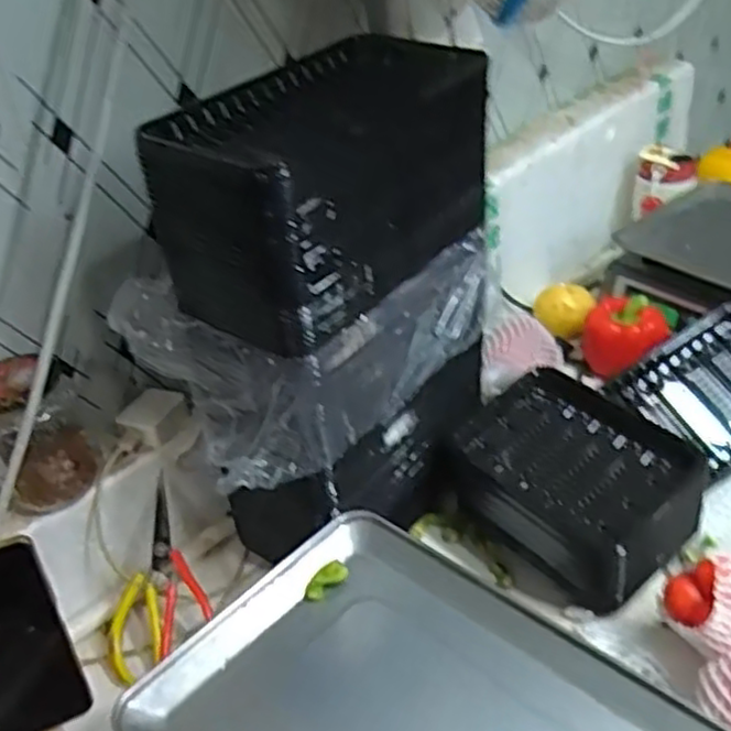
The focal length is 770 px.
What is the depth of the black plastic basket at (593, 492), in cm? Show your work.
Opposite edges: (489, 401), (674, 556)
Actual size ≈ 21.9 cm
Size in pixels = √((674 − 489)² + (556 − 401)²) = 241 px
Distance = focal length × actual size / size in pixels = 770 × 21.9 / 241 = 70.0 cm
